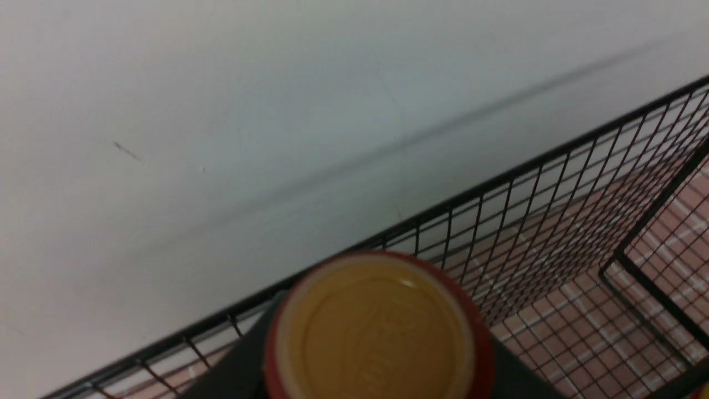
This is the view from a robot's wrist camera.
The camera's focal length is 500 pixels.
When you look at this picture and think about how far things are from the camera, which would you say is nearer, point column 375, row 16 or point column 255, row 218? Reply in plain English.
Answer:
That's point column 375, row 16.
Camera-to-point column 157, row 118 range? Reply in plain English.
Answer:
21.8 cm or so.
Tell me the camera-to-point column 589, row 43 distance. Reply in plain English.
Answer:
About 30.7 cm from the camera.
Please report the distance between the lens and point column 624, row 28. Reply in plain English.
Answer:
I'd estimate 31.2 cm.
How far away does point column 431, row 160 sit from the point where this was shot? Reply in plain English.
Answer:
Its depth is about 32.8 cm.
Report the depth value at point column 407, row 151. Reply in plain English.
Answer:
About 31.0 cm from the camera.
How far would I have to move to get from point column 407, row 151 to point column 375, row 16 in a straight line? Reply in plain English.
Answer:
It's about 10.1 cm.
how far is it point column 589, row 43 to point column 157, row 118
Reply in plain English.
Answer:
About 25.2 cm.
